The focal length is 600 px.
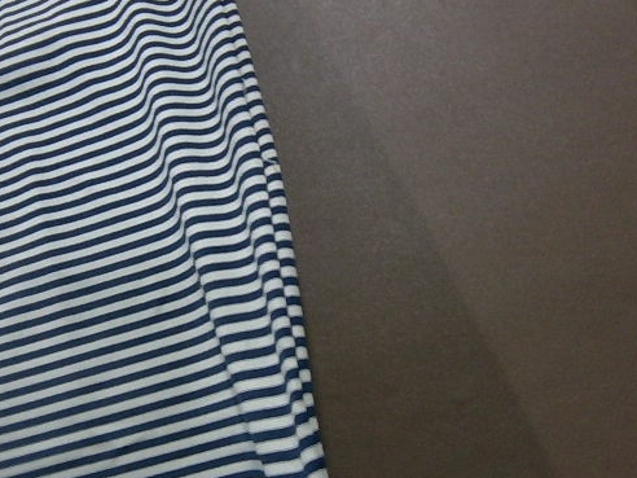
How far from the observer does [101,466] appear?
0.697 feet

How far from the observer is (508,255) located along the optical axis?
0.720ft

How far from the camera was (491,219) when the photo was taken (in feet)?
0.735

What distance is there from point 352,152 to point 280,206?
41 millimetres

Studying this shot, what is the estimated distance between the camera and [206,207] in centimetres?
22.7

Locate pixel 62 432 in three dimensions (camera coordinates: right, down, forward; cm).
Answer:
(-9.6, 7.3, 21.8)

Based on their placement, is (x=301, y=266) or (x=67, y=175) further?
(x=67, y=175)

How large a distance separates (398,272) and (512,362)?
5.0 cm

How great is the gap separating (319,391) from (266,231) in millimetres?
61

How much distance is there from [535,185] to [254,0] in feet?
0.464

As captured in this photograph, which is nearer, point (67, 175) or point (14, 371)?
point (14, 371)

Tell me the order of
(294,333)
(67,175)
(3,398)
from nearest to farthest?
(294,333)
(3,398)
(67,175)

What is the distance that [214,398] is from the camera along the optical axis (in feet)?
0.703

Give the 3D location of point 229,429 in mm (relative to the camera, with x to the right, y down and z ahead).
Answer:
(-32, 68, 210)

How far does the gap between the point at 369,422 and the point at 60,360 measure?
0.121m

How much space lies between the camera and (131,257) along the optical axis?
235mm

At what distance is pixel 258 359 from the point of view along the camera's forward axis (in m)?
0.203

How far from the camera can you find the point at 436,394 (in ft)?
0.686

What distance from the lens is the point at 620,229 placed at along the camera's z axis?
21.8cm

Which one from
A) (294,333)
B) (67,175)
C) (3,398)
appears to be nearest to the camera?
(294,333)

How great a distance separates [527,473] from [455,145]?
0.391ft

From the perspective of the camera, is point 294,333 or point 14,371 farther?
point 14,371

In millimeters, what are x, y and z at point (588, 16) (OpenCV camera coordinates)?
(105, -87, 242)
